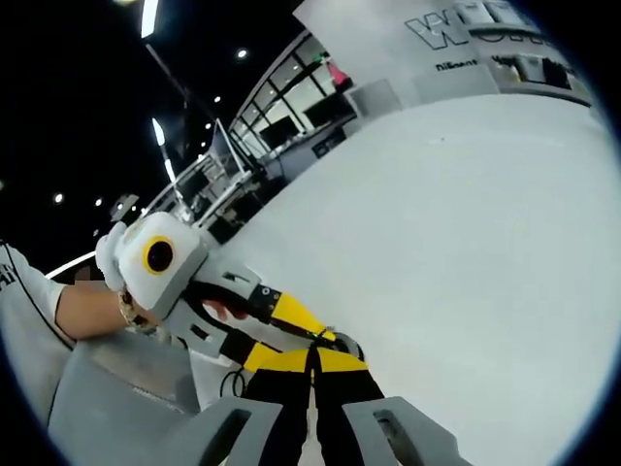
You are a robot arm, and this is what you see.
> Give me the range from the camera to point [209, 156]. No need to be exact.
4.8 m.
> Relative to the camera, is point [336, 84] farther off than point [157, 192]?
No.
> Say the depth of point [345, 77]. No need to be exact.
1.7 m.
